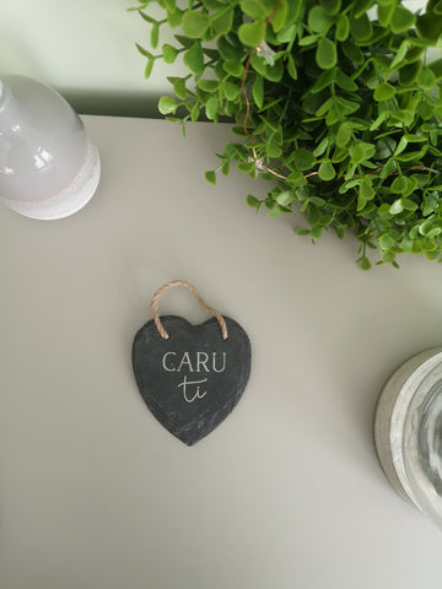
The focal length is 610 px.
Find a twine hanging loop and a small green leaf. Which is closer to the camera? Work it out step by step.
Twine hanging loop: pixel (199, 300), depth: about 51.3 cm
Small green leaf: pixel (194, 59), depth: about 40.1 cm
Compare the depths: 40.1 < 51.3
Closer: small green leaf
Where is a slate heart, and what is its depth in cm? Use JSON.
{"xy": [190, 373], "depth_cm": 49.6}
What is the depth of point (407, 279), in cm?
53.4
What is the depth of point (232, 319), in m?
0.512
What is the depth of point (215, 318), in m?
0.508
